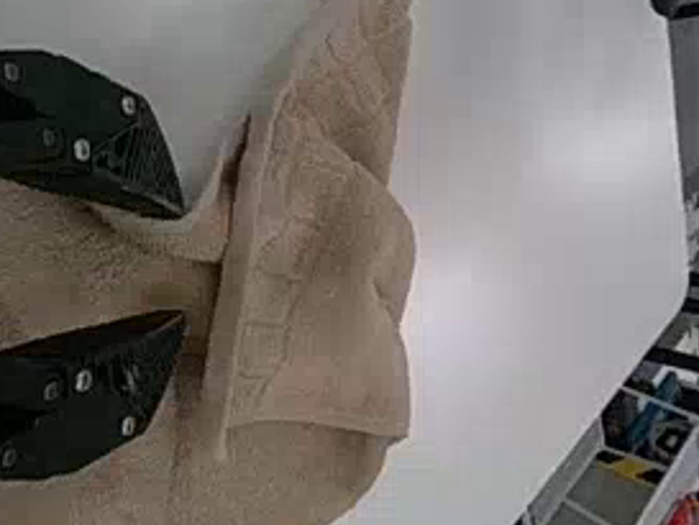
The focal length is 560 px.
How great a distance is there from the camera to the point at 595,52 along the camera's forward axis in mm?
505

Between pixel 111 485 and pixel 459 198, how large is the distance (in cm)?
28.7

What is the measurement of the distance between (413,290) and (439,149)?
0.332ft

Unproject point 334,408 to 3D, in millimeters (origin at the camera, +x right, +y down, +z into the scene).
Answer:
(-9, 87, 332)

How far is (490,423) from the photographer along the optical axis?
46.6cm

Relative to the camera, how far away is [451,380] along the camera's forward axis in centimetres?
42.9

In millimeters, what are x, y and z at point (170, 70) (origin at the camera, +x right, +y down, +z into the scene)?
(-87, -93, 273)

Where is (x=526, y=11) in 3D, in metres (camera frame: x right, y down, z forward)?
(0.141, -0.200, 0.434)

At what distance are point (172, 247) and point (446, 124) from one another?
0.222m

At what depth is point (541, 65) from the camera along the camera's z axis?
0.455 metres

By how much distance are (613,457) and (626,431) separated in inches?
6.63

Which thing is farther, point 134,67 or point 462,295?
point 462,295

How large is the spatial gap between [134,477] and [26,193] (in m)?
0.140

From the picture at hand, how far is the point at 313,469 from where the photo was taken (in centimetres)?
34.4

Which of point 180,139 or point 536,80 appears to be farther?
point 536,80

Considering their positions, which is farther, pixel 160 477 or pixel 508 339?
pixel 508 339

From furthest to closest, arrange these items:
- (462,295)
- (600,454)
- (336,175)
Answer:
1. (600,454)
2. (462,295)
3. (336,175)

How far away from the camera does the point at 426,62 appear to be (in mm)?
373

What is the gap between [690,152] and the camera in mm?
2609

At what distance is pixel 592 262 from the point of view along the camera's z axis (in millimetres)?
544

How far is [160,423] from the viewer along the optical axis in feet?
0.909

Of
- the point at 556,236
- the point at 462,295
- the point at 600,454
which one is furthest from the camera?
the point at 600,454
